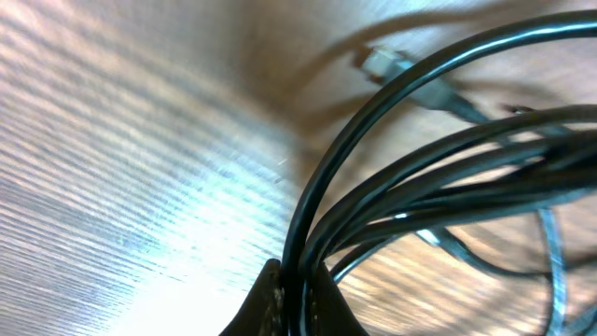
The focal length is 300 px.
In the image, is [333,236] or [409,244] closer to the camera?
[333,236]

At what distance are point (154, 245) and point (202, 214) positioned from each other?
28mm

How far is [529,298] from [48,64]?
0.747 ft

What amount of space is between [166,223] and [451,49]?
12.2cm

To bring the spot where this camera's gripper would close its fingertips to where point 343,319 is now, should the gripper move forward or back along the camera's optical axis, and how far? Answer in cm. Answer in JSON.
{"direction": "back", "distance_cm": 3.6}

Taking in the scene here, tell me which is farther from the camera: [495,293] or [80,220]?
[495,293]

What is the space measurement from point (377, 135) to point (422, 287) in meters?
0.08

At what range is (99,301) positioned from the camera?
14.3 centimetres

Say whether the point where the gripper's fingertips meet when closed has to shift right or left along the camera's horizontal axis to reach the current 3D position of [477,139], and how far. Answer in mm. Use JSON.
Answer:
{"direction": "right", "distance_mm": 56}

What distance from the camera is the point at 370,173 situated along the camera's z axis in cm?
11.7

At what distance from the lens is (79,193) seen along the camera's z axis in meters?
0.12

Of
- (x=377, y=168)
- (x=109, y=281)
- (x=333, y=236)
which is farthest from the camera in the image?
(x=109, y=281)

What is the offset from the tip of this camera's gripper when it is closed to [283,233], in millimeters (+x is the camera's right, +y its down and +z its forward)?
(-6, -6, 33)

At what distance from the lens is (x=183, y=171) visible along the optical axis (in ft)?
0.38

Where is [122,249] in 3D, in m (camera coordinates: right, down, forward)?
(-0.076, 0.035, 0.130)

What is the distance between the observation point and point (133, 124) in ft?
0.35

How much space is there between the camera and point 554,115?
0.304 feet

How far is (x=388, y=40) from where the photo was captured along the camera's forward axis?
9.7 centimetres

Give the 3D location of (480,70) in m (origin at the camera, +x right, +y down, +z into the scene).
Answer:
(0.061, -0.033, 0.102)

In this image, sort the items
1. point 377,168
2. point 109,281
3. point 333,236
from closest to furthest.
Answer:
1. point 333,236
2. point 377,168
3. point 109,281

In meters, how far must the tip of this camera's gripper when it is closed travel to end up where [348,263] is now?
0.04

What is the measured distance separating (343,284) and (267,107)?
0.09 m

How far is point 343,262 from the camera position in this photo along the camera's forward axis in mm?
130

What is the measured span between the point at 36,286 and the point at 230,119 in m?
0.12

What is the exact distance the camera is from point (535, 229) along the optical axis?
13.3 centimetres

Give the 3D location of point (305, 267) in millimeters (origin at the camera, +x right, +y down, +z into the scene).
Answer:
(2, 29, 89)

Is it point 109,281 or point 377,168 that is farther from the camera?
point 109,281
